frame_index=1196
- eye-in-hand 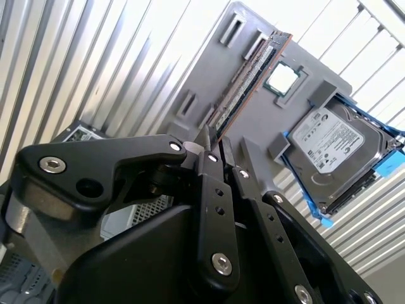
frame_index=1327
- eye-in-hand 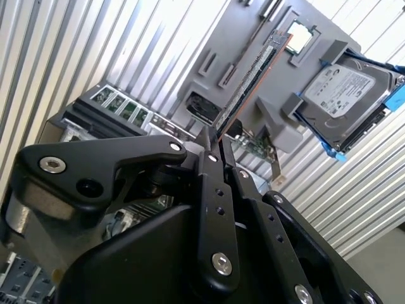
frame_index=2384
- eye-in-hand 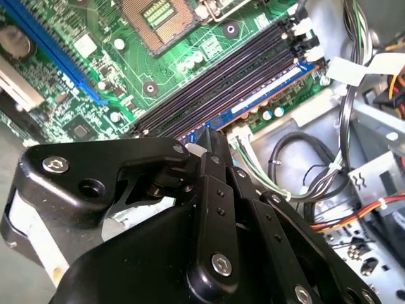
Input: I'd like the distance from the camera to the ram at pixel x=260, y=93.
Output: Around 6.9 inches.
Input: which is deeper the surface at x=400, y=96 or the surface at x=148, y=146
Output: The surface at x=400, y=96.
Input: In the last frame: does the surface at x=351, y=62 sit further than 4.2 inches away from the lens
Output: yes
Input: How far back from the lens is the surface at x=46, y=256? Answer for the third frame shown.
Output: 2.5 inches.
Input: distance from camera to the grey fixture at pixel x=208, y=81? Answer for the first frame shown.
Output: I'd say 13.5 inches.
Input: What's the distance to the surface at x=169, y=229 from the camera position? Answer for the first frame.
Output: That's 2.9 inches.
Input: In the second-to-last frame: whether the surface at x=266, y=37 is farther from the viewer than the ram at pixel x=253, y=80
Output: yes
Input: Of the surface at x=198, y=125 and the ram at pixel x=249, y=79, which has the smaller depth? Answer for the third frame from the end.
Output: Should be the ram at pixel x=249, y=79.
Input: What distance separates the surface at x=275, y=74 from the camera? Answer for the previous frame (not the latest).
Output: 15.5 inches or so.
